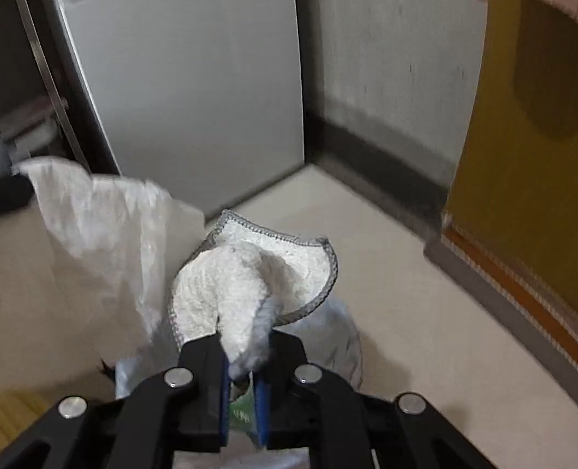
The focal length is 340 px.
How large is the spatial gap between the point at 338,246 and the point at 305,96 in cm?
46.7

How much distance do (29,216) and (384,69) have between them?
769 mm

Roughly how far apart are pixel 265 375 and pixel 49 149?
0.797 m

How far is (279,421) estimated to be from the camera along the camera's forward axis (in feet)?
0.225

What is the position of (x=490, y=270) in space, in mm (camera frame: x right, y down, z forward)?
(484, 83, 695)

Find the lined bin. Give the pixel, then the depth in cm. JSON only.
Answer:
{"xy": [341, 343], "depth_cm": 35.0}

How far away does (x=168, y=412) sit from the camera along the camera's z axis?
63mm

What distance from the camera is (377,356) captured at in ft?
1.965

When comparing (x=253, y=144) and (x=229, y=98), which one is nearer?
(x=229, y=98)

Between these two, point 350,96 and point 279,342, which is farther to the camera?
point 350,96

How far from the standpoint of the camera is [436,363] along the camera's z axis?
58.0 centimetres

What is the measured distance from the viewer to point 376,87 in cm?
74.4

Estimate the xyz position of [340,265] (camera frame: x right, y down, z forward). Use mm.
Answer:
(117, 69, 751)

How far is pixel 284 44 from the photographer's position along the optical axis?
694 millimetres

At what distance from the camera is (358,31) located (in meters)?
0.679

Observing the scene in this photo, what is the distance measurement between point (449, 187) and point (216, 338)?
77.5 cm

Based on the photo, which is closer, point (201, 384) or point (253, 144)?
point (201, 384)

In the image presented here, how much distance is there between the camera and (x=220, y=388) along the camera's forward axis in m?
0.074

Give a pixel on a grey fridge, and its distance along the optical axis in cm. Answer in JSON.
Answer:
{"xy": [183, 28], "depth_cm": 51.6}
